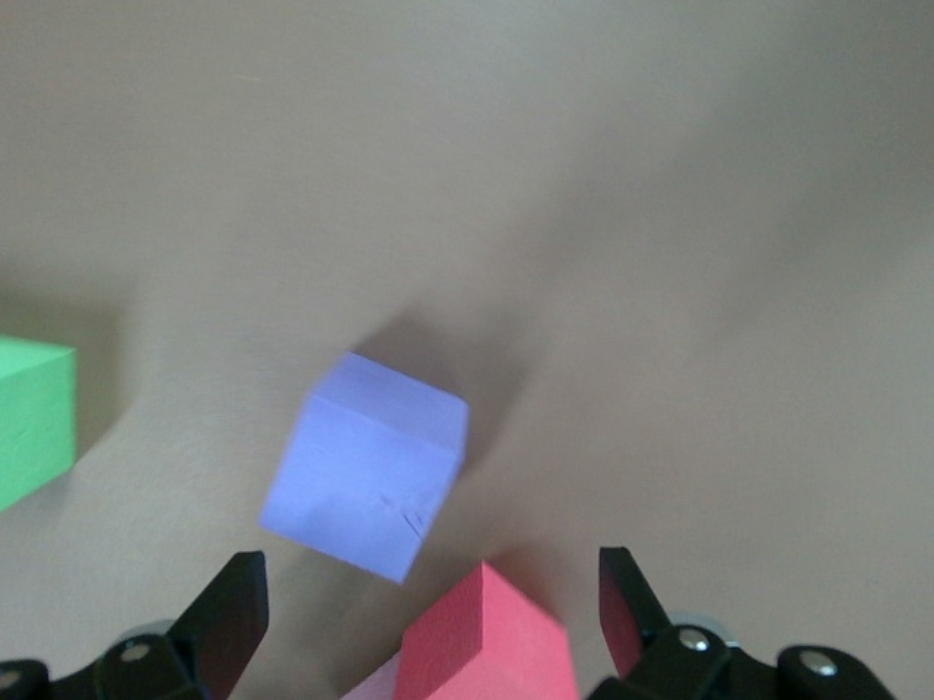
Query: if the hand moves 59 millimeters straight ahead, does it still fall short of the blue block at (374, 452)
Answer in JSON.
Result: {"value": false}
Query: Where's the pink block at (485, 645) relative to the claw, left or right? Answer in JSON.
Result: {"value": "right"}
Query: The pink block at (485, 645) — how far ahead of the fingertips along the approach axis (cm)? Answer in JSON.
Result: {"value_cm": 5.7}
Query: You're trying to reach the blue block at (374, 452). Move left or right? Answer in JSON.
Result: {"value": "left"}
